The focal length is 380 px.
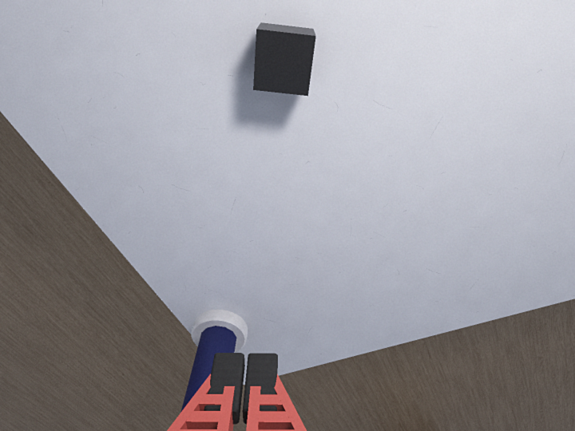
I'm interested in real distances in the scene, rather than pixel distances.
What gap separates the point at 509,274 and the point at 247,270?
0.384 m

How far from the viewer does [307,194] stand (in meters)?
0.486

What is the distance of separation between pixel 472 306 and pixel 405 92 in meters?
0.367

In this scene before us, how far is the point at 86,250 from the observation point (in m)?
1.352

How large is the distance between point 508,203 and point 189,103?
41.7cm

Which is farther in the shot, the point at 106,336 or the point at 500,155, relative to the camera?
the point at 106,336

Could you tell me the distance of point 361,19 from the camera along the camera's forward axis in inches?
14.86

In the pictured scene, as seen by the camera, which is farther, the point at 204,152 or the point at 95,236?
the point at 95,236

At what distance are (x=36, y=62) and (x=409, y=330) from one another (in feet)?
2.056

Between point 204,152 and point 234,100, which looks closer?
point 234,100

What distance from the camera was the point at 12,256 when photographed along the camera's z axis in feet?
4.505

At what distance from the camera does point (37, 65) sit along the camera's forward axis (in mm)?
406

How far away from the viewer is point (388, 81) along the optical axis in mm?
409

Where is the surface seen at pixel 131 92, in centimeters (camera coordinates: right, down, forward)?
(-17.4, -13.6, 42.0)

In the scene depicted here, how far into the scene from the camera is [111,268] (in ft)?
4.584

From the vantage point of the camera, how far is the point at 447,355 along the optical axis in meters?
1.638

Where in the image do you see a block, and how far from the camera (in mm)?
(283,58), 348 mm

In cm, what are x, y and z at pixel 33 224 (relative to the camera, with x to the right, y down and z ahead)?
(-87.4, 3.2, 129.5)
